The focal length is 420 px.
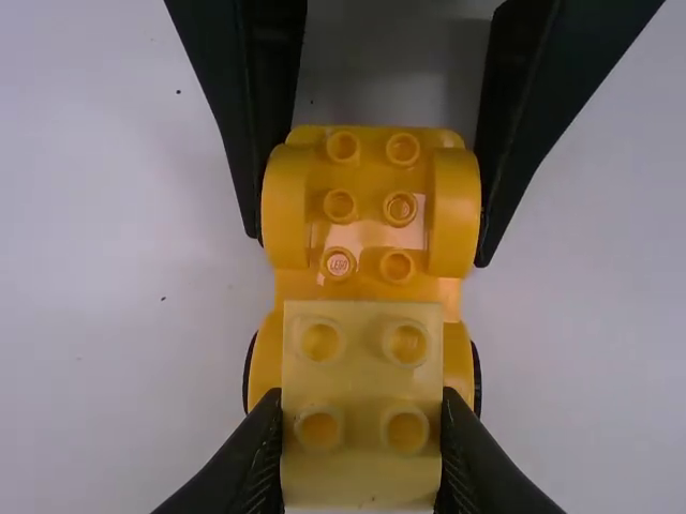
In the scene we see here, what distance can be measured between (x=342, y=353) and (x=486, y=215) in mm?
55

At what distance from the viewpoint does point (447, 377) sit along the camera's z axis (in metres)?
0.10

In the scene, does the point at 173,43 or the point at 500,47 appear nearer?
the point at 500,47

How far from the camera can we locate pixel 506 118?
0.10m

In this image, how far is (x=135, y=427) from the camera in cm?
13.5

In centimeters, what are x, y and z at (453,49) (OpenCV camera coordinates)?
(3.4, -7.0, 13.8)

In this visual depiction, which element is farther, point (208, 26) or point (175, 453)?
point (175, 453)

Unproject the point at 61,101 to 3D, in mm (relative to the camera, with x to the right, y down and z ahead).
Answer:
(-101, -56, 144)

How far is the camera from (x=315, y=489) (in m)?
0.08

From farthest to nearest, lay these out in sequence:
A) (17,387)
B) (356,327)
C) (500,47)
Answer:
(17,387) > (500,47) > (356,327)

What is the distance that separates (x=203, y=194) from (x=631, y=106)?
142mm

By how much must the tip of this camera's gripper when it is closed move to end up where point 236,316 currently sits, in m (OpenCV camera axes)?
(-0.038, -0.017, 0.041)

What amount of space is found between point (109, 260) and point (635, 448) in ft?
0.58

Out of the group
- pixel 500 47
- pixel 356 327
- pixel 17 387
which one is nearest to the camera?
pixel 356 327

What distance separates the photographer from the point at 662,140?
0.13 metres

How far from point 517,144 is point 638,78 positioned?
0.242ft

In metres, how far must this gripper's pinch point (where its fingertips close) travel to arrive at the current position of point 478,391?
0.04

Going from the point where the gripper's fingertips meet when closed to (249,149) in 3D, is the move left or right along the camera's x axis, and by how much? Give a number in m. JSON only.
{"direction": "left", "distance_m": 0.026}

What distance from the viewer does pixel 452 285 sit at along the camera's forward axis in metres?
0.11

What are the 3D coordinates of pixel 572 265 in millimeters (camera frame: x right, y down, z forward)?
(69, 1, 130)

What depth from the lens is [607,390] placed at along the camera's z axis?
127mm

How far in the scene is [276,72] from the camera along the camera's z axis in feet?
0.37

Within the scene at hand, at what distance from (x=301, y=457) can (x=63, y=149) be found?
0.438 ft

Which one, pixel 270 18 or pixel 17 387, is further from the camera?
pixel 17 387

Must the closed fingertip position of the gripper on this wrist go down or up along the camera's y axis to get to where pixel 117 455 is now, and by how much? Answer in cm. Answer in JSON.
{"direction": "down", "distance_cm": 2.9}

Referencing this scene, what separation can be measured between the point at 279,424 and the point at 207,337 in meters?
0.06

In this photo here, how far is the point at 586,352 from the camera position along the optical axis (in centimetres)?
12.8
